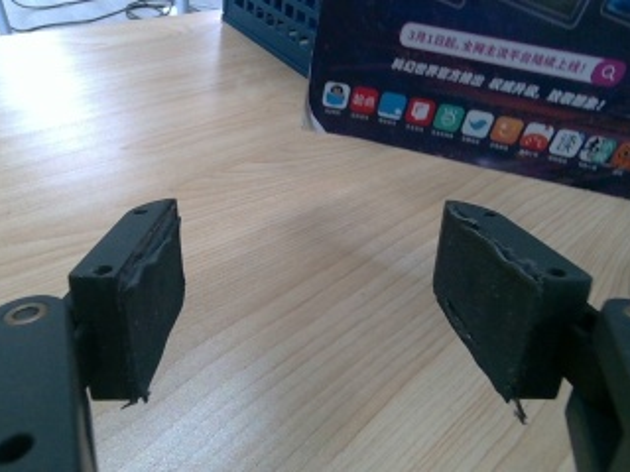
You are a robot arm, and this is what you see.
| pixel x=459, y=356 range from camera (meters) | 0.223 |
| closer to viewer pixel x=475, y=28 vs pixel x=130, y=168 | pixel x=475, y=28 |
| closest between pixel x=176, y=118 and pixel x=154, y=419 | pixel x=154, y=419 |
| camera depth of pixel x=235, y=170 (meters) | 0.294 |
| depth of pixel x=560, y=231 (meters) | 0.314 |
